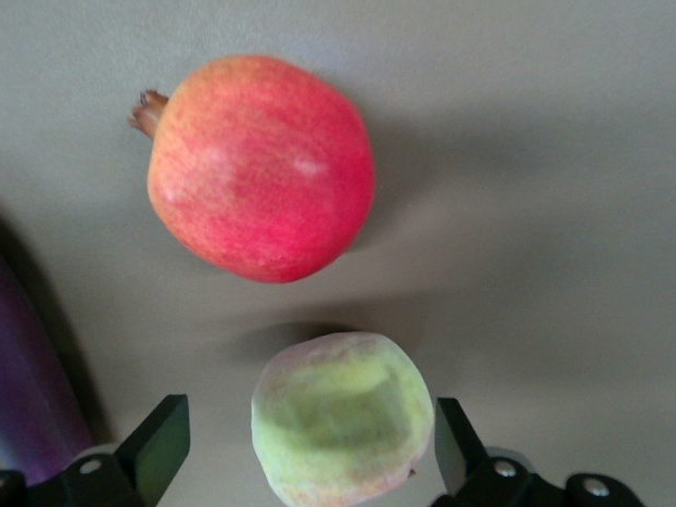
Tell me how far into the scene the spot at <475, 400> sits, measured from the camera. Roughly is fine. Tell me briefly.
Around 23 centimeters.
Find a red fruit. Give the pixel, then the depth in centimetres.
<263, 167>, 12 centimeters
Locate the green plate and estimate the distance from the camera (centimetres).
No green plate in view, so I can't say.
